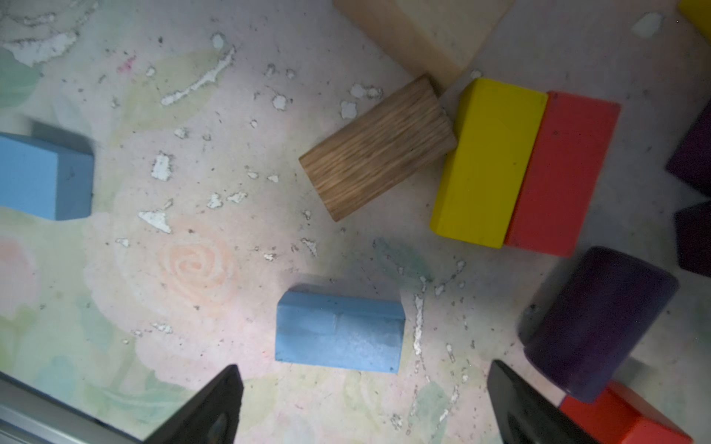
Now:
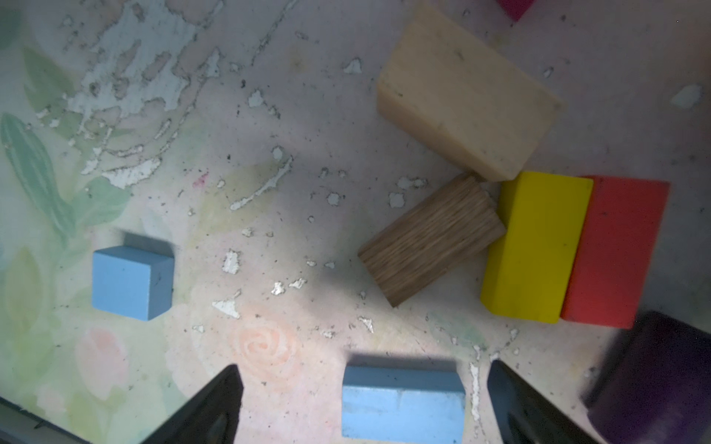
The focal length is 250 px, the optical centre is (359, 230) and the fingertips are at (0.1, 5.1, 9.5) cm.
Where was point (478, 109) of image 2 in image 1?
out of view
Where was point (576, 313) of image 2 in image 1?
[520, 239]
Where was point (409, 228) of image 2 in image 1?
[356, 131]
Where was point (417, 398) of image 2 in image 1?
[356, 322]
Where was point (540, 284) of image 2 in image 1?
[487, 204]
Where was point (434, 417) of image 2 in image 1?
[372, 343]
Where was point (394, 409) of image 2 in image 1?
[331, 333]
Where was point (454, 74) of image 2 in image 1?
out of view
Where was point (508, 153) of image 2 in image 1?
[459, 37]
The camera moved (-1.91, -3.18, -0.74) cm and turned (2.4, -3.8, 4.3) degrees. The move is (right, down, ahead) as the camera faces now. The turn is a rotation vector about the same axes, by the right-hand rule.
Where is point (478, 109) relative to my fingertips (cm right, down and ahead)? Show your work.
In image 1: out of view, so can't triangulate
Depth ≈ 8.7 cm
Right of the camera ≈ 4.2 cm
Down from the camera ≈ -3.9 cm
From the fingertips = (right, down, depth) - fingertips = (4.2, -3.9, 8.7) - (0.1, 5.1, 9.5) = (4.1, -9.0, -0.8) cm
Would the fingertips close on that exact spot? no
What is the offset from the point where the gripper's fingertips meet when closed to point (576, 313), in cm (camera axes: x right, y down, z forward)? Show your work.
In image 1: (520, 239)
Lens distortion: small
With the camera's turn undone = (520, 239) rotated by (-2.4, 3.8, -4.3) degrees = (545, 237)
Disparity in y = 237 - 313 = -76 px
Pixels from centre = 237 - 230 = 7 px
Depth = (focal length * move down - pixels from centre * move ahead) / disparity = (250 * (-3.18) - 7 * (-0.74)) / (-76) = (-795 - (-5.18)) / (-76) = -789.82 / (-76) = 10.4 cm
Right of the camera ≈ 9.0 cm
Down from the camera ≈ 3.2 cm
From the fingertips = (right, down, depth) - fingertips = (9.0, 3.2, 10.4) - (0.1, 5.1, 9.5) = (8.9, -1.9, 0.9) cm
Would the fingertips close on that exact spot? no
